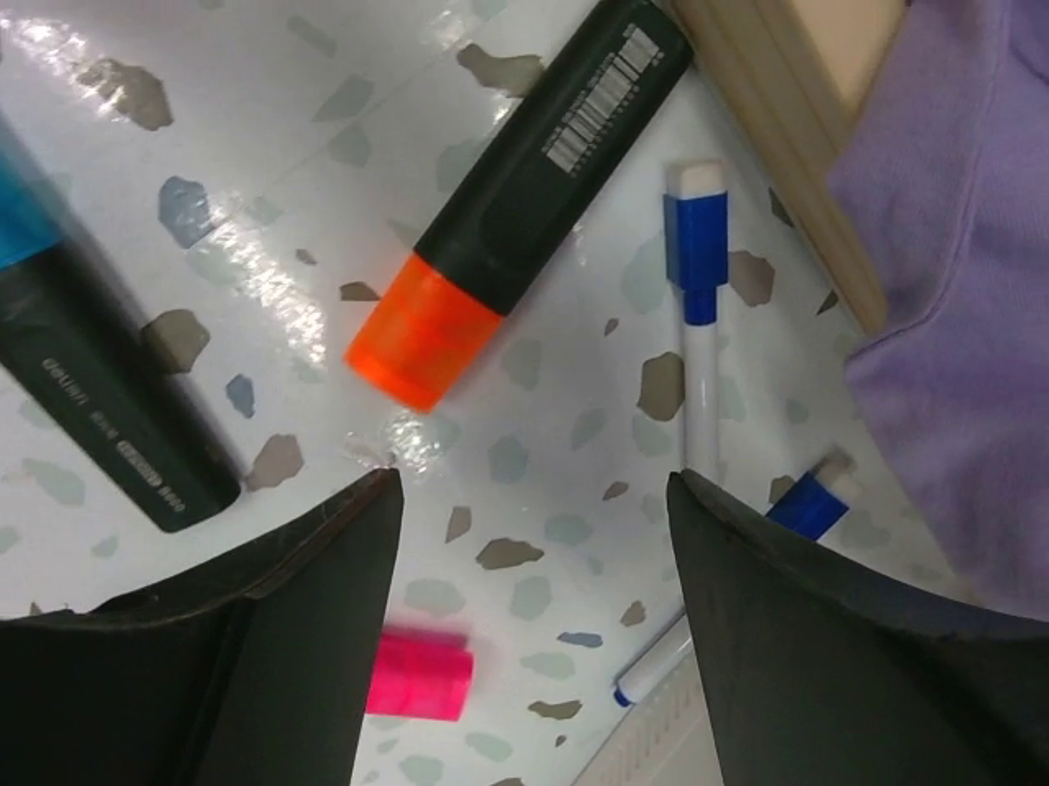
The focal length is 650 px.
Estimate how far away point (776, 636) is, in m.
0.082
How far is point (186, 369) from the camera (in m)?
0.162
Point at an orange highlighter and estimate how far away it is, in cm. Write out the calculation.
Location: (559, 148)
Edge pixels: (474, 165), (566, 233)
Size in the image = √((566 - 474)² + (233 - 165)²) = 114 px
Physical size ≈ 2.6 cm
Depth = focal length · physical size / size in the image = 650 · 2.6 / 114 = 14.8 cm
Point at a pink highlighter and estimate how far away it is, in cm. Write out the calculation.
Location: (420, 678)
Edge pixels: (414, 718), (428, 640)
Size in the image = √((428 - 414)² + (718 - 640)²) = 79 px
Physical size ≈ 2.5 cm
Depth = focal length · physical size / size in the image = 650 · 2.5 / 79 = 20.6 cm
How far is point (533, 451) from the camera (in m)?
0.188
